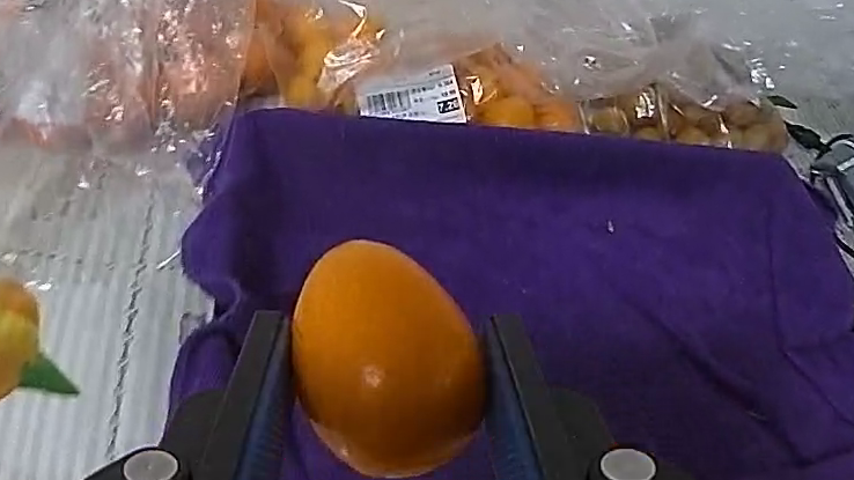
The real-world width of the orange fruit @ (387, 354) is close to 3 centimetres.
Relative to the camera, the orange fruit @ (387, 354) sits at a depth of 10 centimetres.
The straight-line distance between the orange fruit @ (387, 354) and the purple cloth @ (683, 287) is 30 centimetres.
